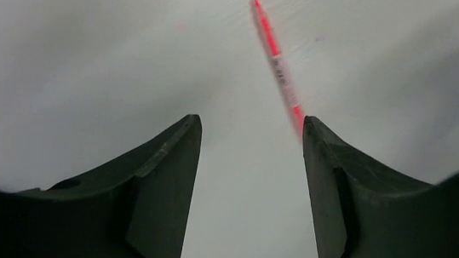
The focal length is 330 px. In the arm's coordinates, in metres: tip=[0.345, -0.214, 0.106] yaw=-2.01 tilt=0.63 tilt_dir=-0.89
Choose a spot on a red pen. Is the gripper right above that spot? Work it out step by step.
Red pen: at (281, 70)
Going straight down, the gripper lands at: (211, 62)
Gap right in the image: about 0.055 m
Gap up in the image: about -0.012 m
Image right, in the arm's axes = (cos(yaw), sin(yaw)) = (cos(-2.01), sin(-2.01)) = (-0.425, -0.905)
Image up, in the arm's axes = (-sin(yaw), cos(yaw)) = (0.905, -0.425)
Move = gap right * image right + gap up * image up = 0.055 * (-0.425, -0.905) + (-0.012) * (0.905, -0.425) = (-0.034, -0.045) m
Goal = tip + move = (0.345, -0.214) + (-0.034, -0.045) = (0.311, -0.259) m
Distance to move = sqrt((-0.034)^2 + (-0.045)^2) = 0.056 m
Lined up (within 0.02 m)? 0.056 >= 0.02, so no
